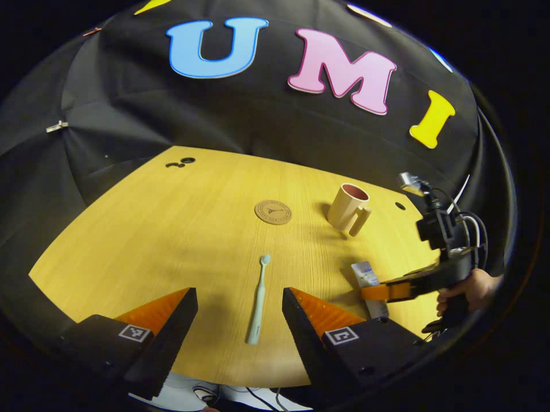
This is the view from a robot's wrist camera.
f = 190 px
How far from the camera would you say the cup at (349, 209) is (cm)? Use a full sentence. In camera coordinates, the cup at (349, 209) has a depth of 40.7 cm.
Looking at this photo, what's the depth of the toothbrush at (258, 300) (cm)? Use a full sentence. Judging by eye, the toothbrush at (258, 300) is 23.9 cm from the camera.
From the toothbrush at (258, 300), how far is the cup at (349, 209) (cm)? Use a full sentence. The straight-line distance between the toothbrush at (258, 300) and the cup at (349, 209) is 30.0 cm.
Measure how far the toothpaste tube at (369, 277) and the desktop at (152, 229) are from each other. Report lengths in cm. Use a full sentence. The 3D distance between the toothpaste tube at (369, 277) and the desktop at (152, 229) comes to 42.4 cm.
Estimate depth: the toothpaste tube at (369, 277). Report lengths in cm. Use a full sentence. Relative to the camera, the toothpaste tube at (369, 277) sits at a depth of 27.1 cm.
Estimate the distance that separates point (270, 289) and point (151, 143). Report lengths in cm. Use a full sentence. A string stretched from point (270, 289) to point (151, 143) would measure 72.3 cm.
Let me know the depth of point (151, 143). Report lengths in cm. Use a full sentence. The camera is separated from point (151, 143) by 57.3 cm.
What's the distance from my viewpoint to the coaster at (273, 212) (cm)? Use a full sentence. The camera sees the coaster at (273, 212) at a depth of 43.9 cm.
